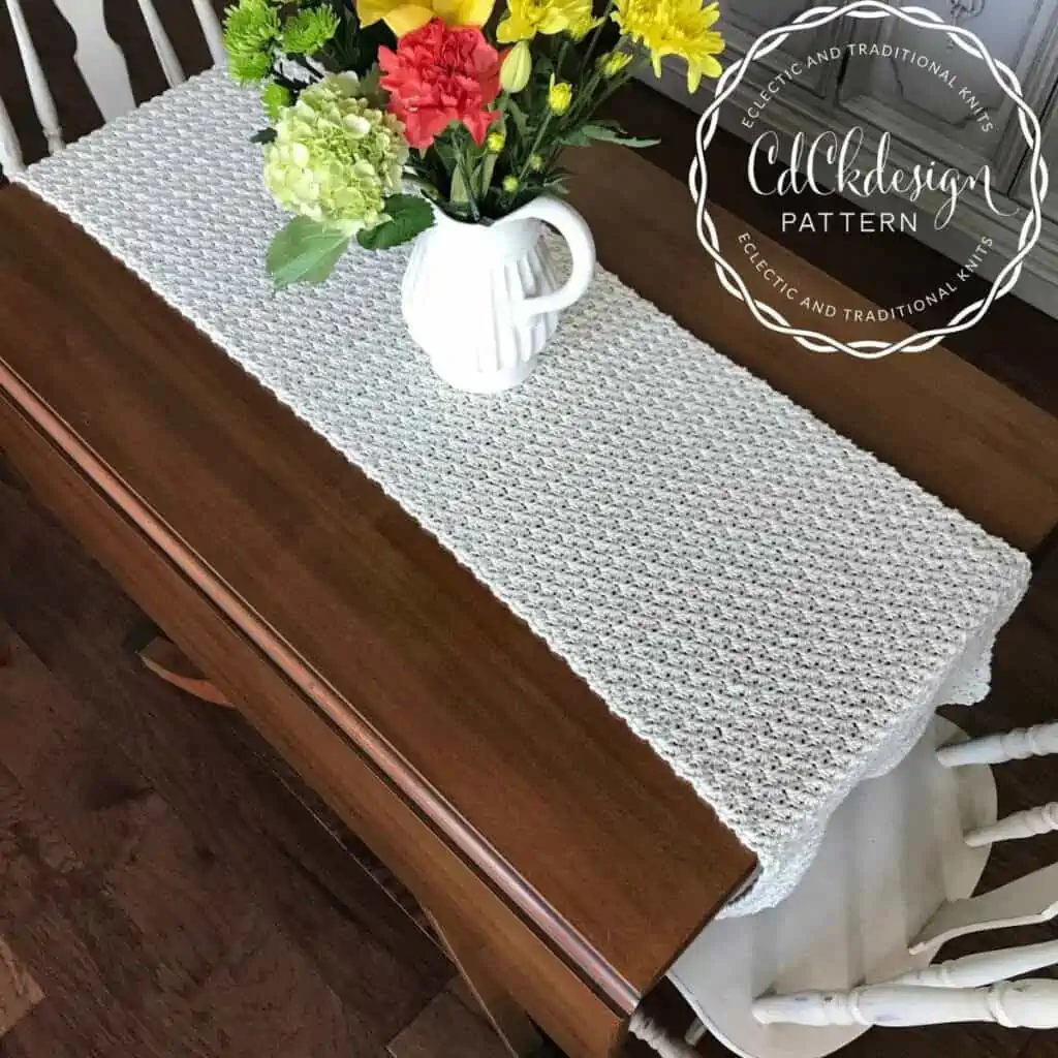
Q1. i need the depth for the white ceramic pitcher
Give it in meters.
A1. 1.43 m.

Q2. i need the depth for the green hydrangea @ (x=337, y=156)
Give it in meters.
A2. 1.20 m.

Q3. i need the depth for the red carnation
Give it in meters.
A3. 1.16 m.

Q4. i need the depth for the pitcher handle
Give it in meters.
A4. 1.37 m.

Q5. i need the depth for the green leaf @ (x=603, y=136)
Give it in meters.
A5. 1.28 m.

